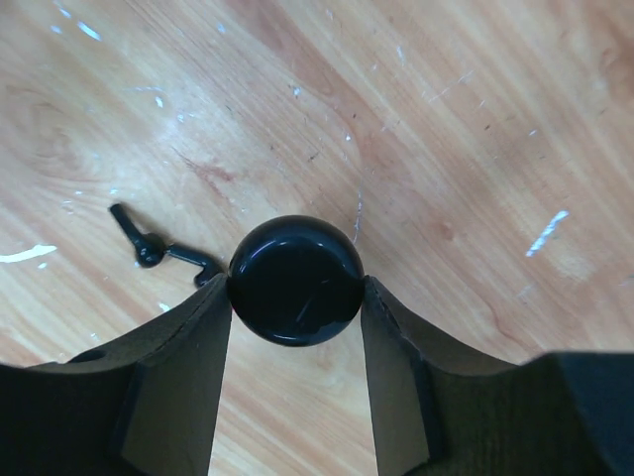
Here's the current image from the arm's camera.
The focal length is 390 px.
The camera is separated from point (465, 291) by 189 mm.
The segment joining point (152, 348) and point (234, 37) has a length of 131 mm.
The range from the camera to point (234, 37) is 158 mm.
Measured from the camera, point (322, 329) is 139 mm away.
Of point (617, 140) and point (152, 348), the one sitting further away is point (617, 140).
